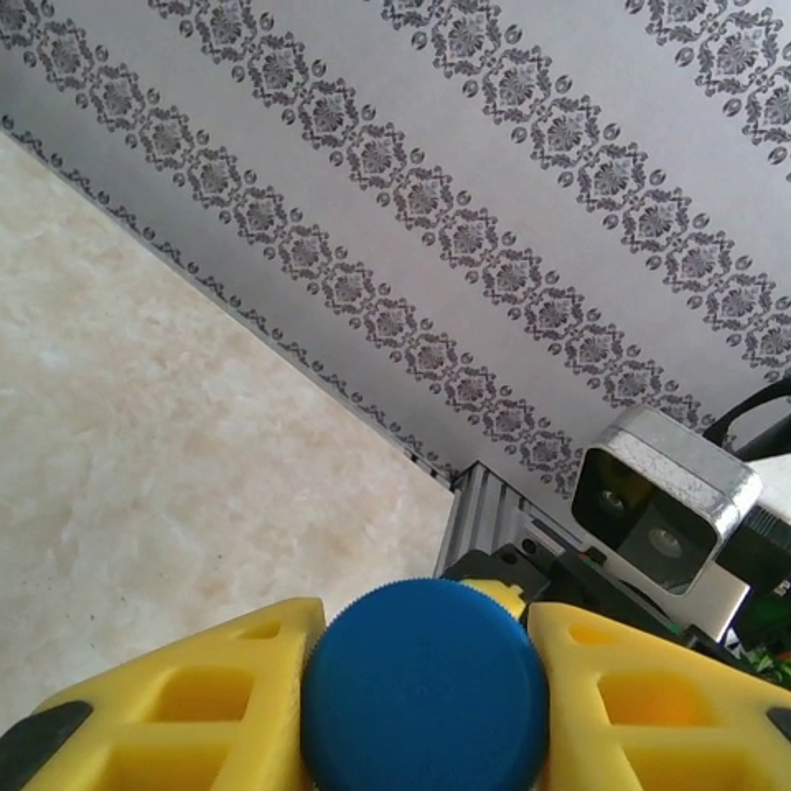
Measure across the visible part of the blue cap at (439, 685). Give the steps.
Actual span ≈ 2.7 cm
Opposite edges: (304, 685), (546, 685)
Apparent span = 546 - 304 = 242 px
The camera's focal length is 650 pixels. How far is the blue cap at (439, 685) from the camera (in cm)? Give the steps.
Depth = focal length · actual span / apparent span = 650 · 2.7 / 242 = 7.3 cm
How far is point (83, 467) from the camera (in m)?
0.467
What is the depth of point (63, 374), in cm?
50.2
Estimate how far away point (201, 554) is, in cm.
48.5
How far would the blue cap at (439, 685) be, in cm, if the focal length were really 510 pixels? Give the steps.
Depth = focal length · actual span / apparent span = 510 · 2.7 / 242 = 5.7 cm
